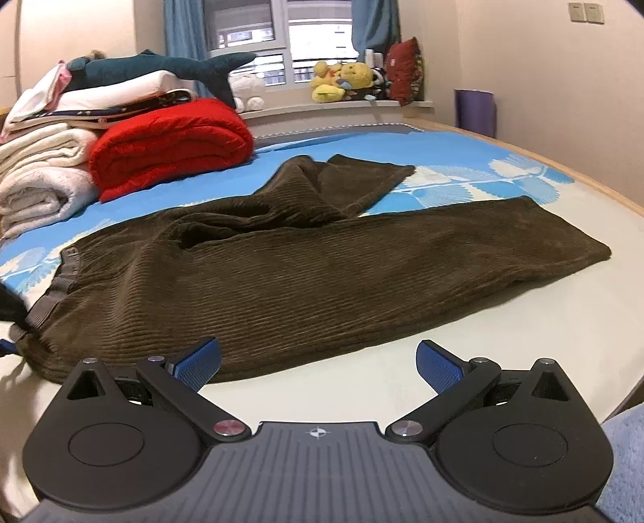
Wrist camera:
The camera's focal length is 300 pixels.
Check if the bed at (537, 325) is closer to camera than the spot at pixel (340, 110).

yes

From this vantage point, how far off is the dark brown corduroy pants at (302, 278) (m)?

0.34 meters

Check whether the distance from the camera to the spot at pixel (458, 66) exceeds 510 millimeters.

yes

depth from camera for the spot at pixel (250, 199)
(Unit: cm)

46 centimeters

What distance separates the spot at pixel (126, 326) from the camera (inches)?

11 inches

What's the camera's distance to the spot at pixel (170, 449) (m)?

0.05 meters

